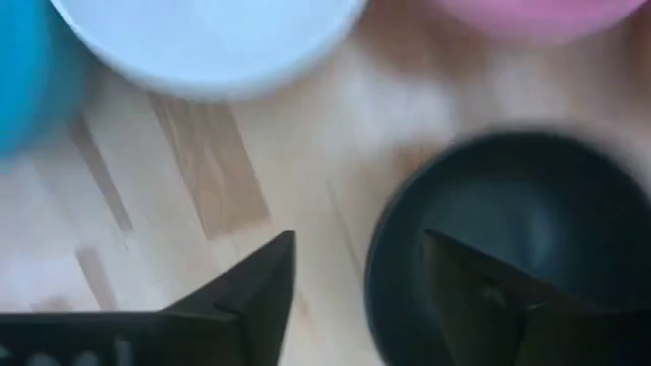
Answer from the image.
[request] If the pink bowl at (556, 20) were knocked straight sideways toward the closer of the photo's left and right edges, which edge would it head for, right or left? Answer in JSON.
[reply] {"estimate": "right"}
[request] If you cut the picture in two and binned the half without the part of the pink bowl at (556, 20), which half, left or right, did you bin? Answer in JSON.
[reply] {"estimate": "left"}
